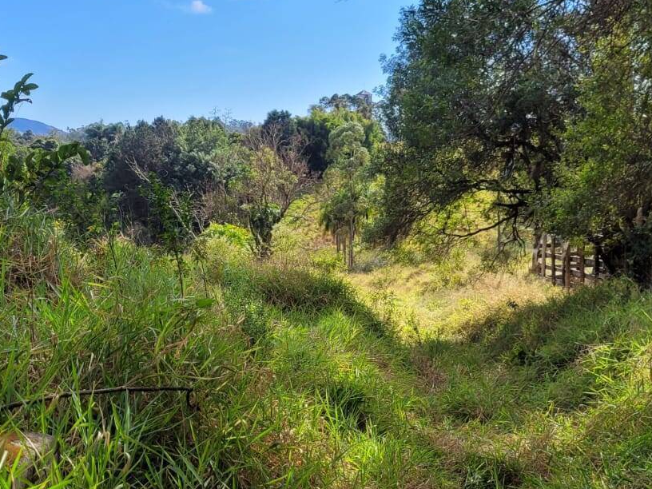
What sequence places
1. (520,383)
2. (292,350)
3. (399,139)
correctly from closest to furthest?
1. (292,350)
2. (520,383)
3. (399,139)

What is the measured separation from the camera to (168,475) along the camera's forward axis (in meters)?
2.02

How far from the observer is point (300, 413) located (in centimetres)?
304

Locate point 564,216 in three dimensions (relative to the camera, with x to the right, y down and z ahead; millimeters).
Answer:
(3305, -352, 8990)

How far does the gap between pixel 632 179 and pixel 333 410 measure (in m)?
4.19

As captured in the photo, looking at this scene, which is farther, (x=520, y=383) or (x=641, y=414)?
(x=520, y=383)

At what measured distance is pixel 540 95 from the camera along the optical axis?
10.8 meters

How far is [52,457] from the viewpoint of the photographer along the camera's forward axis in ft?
5.49

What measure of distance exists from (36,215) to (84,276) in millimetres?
420

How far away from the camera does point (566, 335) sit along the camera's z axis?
6.57 m

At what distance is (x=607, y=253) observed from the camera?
32.8 feet

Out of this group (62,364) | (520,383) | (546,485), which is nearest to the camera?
(62,364)

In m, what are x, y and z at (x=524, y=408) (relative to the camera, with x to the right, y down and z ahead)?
(1.48, 1.23, 4.63)

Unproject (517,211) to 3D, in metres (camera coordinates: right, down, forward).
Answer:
(3.51, -0.55, 11.89)

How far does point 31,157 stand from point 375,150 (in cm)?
1055

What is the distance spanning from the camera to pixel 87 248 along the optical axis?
3.80m

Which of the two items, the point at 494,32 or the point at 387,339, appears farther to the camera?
the point at 387,339

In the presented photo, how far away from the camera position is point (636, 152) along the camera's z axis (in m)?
6.04

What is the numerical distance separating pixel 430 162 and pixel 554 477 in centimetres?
915

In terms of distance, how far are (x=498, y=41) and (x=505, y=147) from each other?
765 cm

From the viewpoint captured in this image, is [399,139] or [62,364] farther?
[399,139]

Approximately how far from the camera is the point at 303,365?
13.9 ft

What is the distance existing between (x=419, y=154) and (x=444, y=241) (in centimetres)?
178
